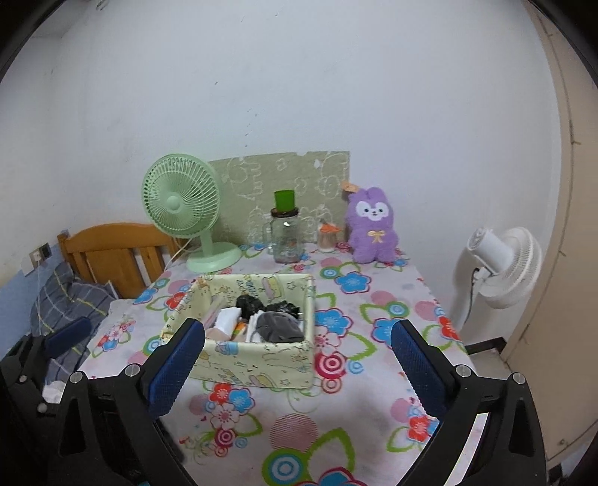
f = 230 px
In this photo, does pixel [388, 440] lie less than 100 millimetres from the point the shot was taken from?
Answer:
No.
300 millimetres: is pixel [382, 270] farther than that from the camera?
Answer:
Yes.
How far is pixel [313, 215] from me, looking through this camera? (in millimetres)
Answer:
713 millimetres.
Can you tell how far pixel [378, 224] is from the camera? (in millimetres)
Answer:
580 millimetres.
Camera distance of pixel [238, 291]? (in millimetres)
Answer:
388 millimetres.
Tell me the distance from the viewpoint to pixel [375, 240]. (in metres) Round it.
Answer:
0.57 metres.
